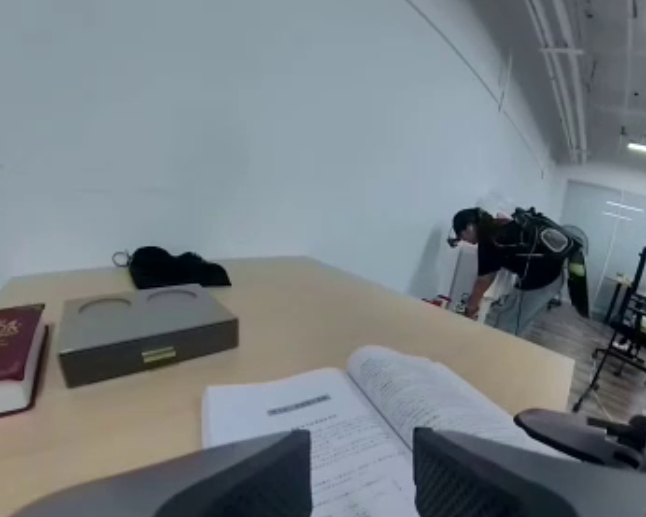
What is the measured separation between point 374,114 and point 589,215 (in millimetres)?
4923

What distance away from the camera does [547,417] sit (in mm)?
140

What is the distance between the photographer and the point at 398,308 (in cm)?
66.8

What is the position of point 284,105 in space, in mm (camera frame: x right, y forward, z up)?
(-145, 985, 555)

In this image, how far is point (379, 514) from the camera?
15.5 cm

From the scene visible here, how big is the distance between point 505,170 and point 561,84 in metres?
1.247

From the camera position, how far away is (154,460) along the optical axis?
0.197 m

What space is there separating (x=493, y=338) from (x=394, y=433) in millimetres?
428

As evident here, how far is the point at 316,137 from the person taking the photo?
43.48 inches

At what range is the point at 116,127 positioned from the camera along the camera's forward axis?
68.2 cm

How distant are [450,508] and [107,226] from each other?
0.949 meters

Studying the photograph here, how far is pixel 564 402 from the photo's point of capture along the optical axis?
309mm

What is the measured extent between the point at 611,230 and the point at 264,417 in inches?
225.15

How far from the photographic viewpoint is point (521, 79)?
2.363 meters

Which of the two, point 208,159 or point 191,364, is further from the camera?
point 208,159

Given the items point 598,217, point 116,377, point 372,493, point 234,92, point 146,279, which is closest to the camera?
point 372,493

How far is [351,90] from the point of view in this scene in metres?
1.153

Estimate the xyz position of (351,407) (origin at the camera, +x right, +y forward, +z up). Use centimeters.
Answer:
(2.9, 28.0, -16.3)

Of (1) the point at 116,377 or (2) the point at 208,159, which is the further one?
(2) the point at 208,159

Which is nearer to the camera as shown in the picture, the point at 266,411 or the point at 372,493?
the point at 372,493

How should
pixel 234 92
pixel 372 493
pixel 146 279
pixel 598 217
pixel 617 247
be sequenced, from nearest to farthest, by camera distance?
1. pixel 372 493
2. pixel 146 279
3. pixel 234 92
4. pixel 617 247
5. pixel 598 217

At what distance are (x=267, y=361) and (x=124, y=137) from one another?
0.754 m

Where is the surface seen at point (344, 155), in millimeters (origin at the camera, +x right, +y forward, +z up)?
(87, 1212, 449)
